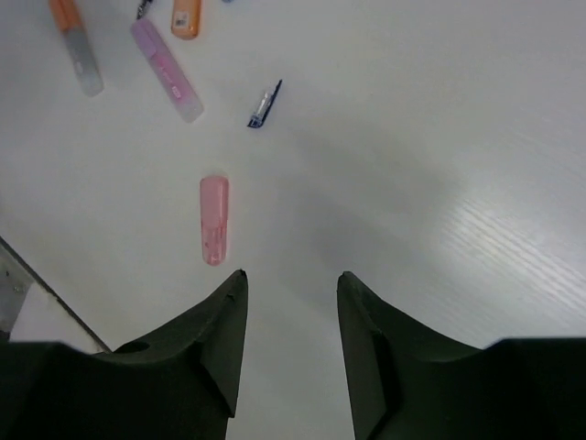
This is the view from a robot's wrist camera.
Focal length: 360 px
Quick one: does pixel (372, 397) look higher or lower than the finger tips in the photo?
Lower.
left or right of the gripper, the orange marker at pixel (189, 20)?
Left.
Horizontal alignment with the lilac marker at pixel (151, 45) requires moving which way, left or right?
Left.
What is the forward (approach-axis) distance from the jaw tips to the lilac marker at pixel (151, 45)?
~0.284 meters.
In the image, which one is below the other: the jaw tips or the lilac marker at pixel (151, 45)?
The jaw tips.
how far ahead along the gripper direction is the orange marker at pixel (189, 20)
~0.286 meters.
